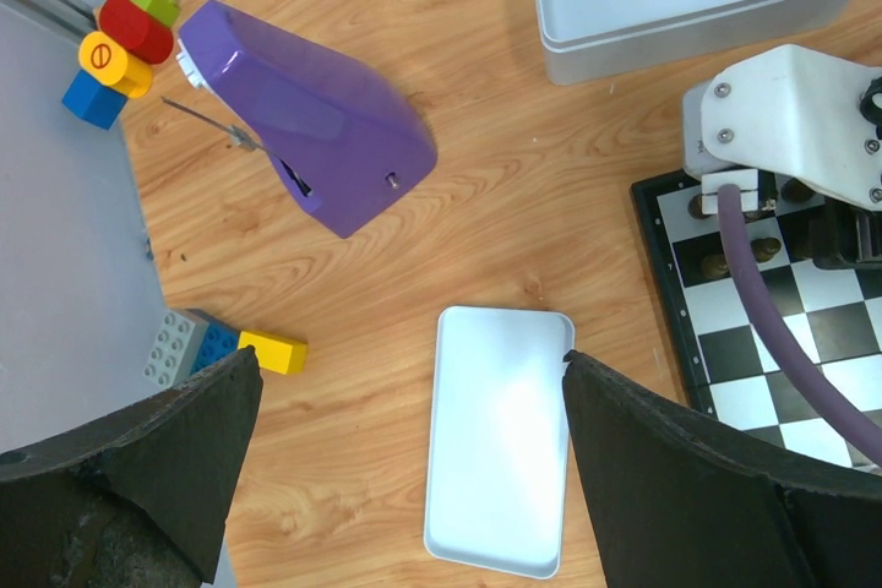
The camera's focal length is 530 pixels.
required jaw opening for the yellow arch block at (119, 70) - 1.5 inches
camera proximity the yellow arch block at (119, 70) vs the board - the board
